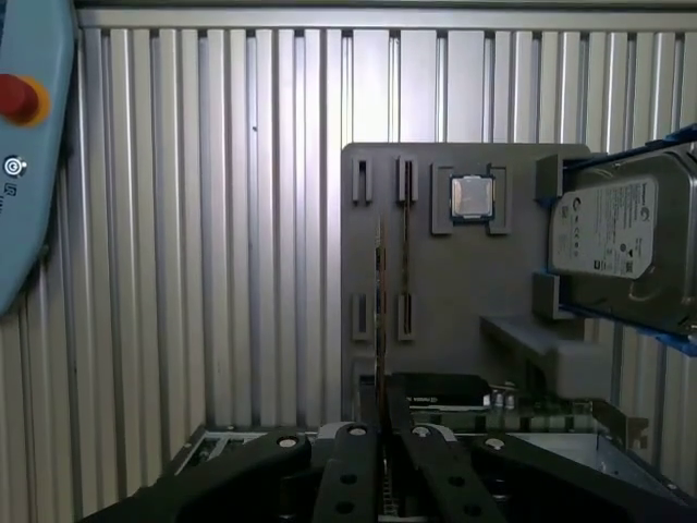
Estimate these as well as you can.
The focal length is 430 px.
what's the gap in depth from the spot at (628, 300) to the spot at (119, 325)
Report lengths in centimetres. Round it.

11 centimetres

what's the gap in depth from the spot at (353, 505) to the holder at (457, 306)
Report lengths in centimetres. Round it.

28 centimetres

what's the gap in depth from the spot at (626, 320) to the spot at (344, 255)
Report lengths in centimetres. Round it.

10 centimetres

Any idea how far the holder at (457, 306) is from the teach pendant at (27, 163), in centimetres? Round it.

36 centimetres

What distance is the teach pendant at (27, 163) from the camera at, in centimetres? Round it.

32 centimetres

